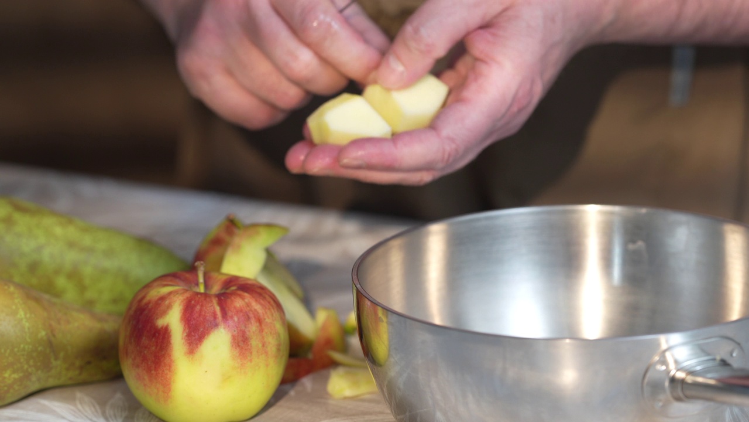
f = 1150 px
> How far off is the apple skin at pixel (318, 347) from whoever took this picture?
About 0.551 m.
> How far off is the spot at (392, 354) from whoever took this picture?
About 0.432 m.
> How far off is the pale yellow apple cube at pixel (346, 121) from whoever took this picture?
About 0.564 m.
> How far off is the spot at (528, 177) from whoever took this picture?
About 0.807 m.
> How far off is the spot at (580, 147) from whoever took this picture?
About 0.789 m.
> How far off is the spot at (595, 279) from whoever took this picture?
About 0.521 m.
